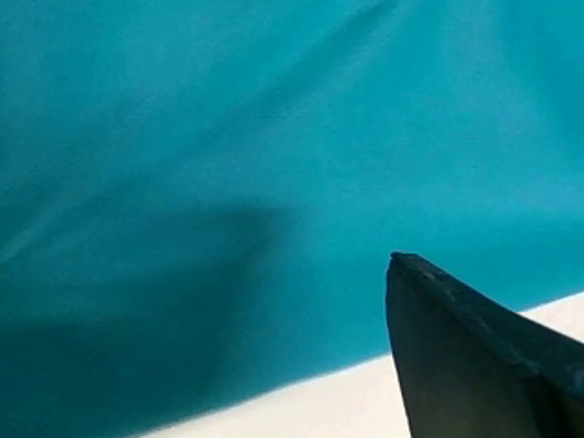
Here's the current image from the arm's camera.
* **depth at the point at (294, 276) (cm):** 19.2
* **the point at (517, 254) z distance from camera (cm):** 23.3
* **farthest of the point at (243, 26) and the point at (583, 378):** point at (243, 26)
* **distance camera to the point at (269, 156) (cm):** 17.3
* **the point at (550, 371) depth estimate (cm):** 8.9
* **3D dist the point at (243, 26) to the point at (269, 156) (cm):** 3.3
* **Euclidean the point at (294, 276)–the point at (11, 384) (cm):** 7.6
